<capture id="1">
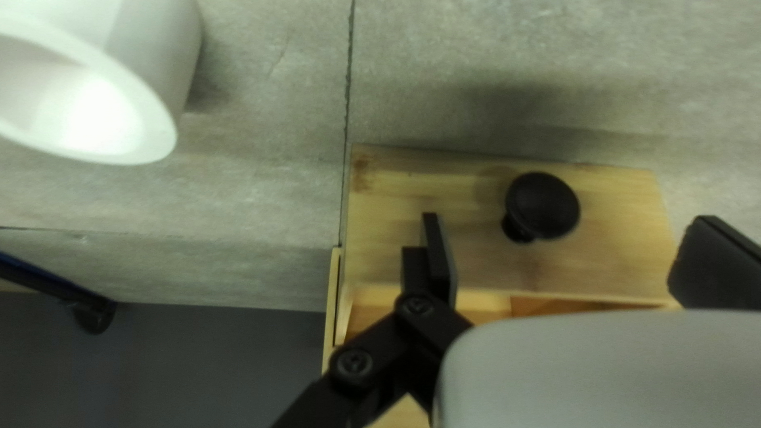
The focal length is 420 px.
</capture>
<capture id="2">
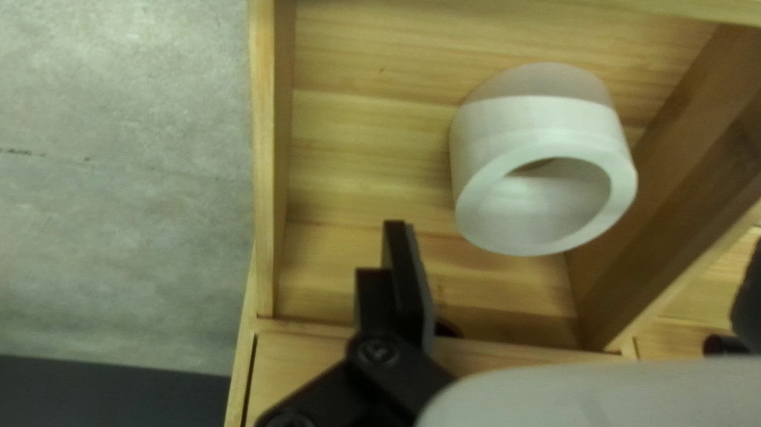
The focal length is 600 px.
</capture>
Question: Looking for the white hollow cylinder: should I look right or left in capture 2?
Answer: Right.

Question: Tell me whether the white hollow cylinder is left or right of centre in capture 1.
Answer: Left.

